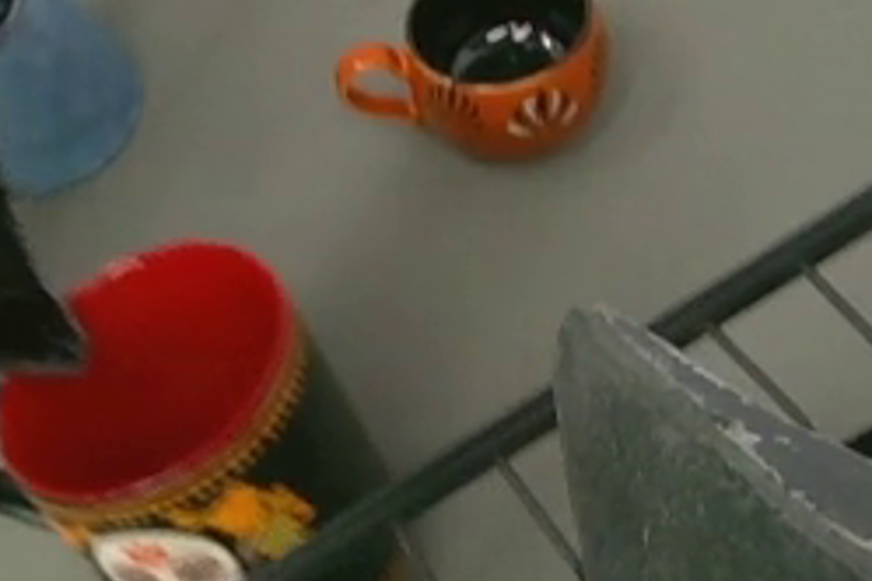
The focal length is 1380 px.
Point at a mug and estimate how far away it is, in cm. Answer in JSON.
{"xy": [502, 61], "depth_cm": 58.3}
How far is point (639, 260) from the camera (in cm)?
53.3
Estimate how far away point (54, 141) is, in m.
0.611
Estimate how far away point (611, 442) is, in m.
0.127
